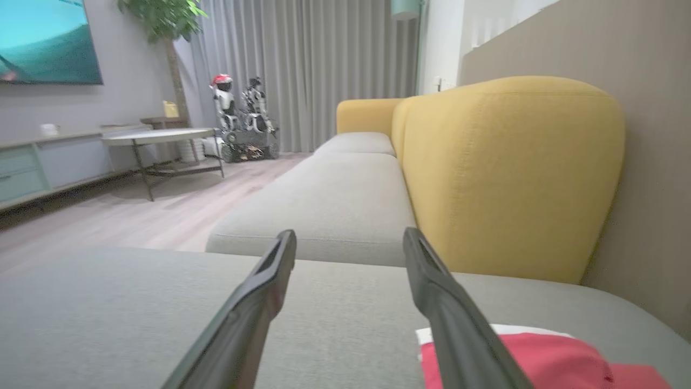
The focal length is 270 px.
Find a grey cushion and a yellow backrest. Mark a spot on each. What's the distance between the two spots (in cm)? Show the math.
Grey cushion: at (337, 199), depth ≈ 79.1 cm
Yellow backrest: at (512, 155), depth ≈ 45.4 cm
Difference across the image ≈ 31.7 cm
Depth difference = 79.1 - 45.4 = 33.7 cm
Distance = √(difference across the image² + depth difference²) = √(31.7² + 33.7²) = 46.3 cm
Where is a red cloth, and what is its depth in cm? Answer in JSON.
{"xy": [562, 363], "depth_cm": 18.6}
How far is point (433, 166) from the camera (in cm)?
63.0
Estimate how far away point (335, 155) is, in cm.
146.7
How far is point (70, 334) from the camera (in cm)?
31.2
